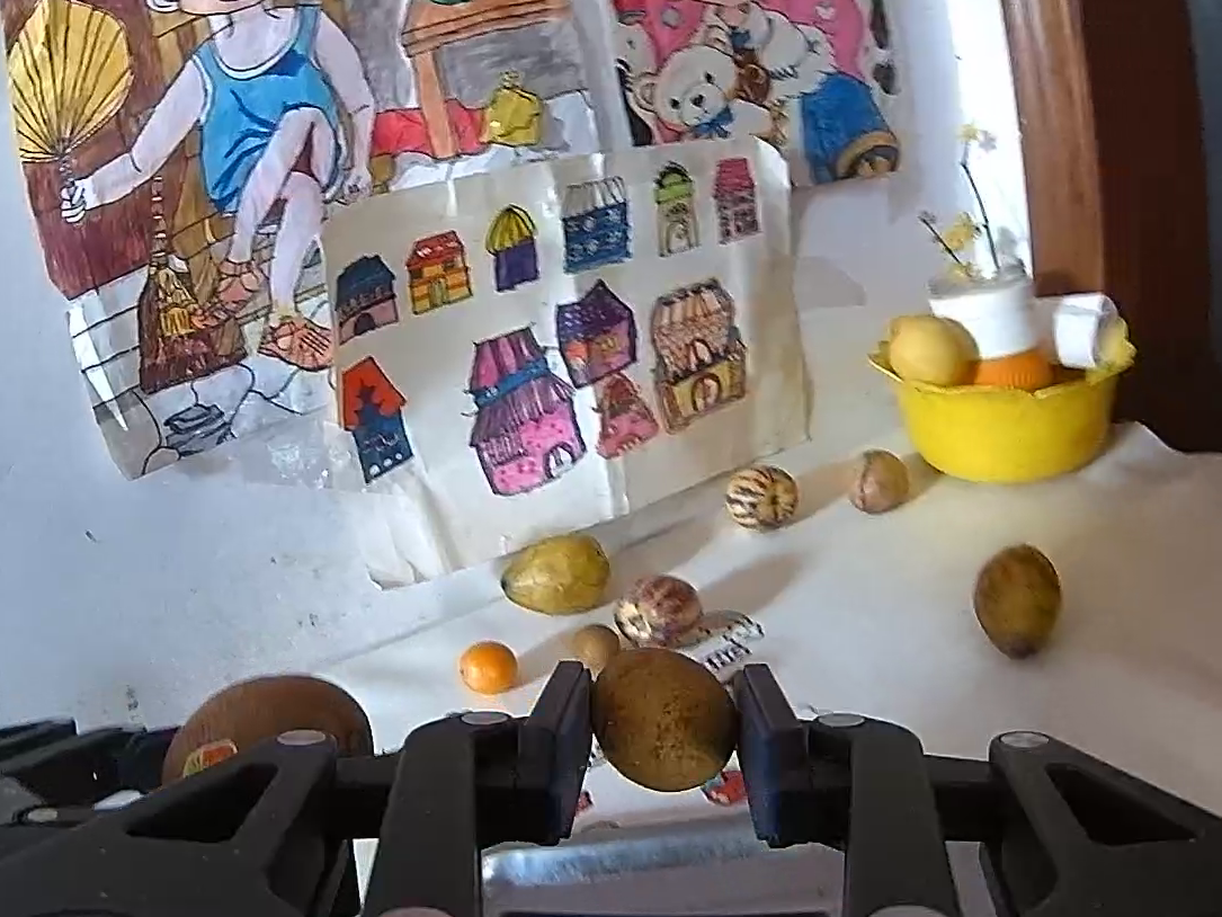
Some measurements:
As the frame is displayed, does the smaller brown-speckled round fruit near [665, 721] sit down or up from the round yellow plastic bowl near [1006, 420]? down
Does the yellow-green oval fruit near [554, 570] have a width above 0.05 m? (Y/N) Y
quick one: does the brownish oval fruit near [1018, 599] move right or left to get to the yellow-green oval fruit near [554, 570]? left
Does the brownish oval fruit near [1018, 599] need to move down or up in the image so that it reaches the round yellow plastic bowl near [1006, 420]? up
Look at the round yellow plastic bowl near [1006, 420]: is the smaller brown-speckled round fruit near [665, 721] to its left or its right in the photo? left
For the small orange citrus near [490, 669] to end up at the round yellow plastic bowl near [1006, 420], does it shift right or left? right
